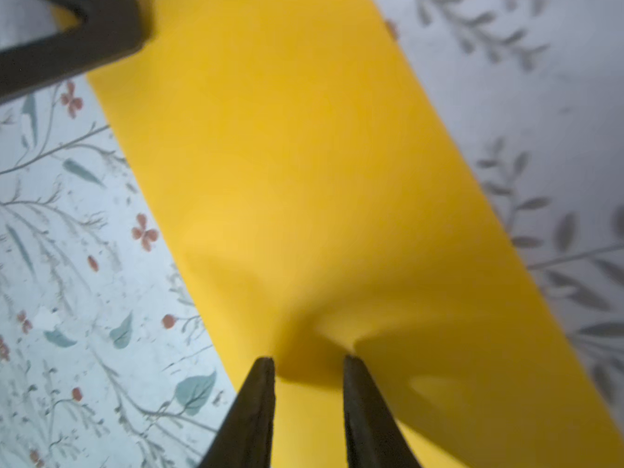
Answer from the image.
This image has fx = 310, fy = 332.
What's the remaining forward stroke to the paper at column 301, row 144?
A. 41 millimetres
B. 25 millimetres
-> B
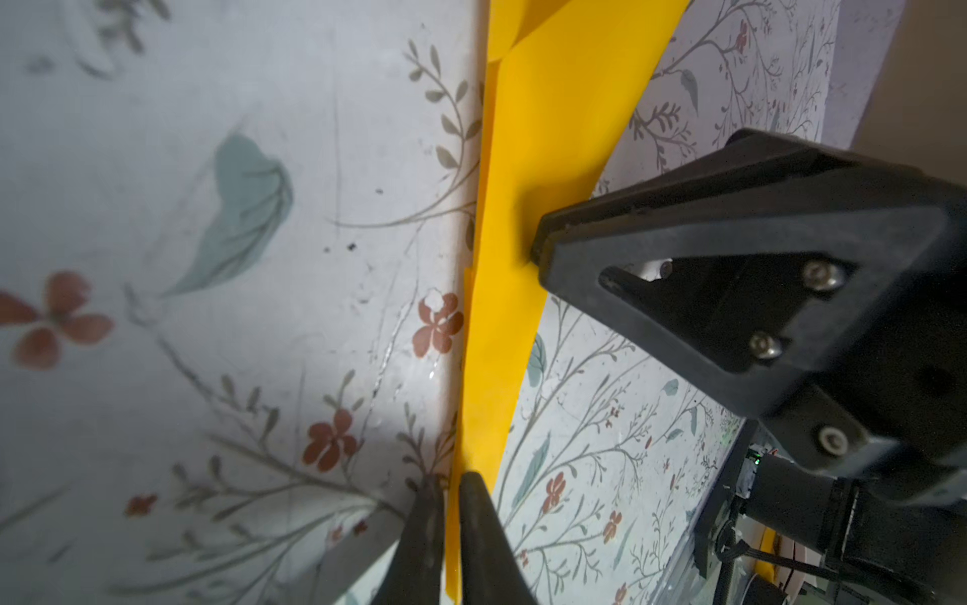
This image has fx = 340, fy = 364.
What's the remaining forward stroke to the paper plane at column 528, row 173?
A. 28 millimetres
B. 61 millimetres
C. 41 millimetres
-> C
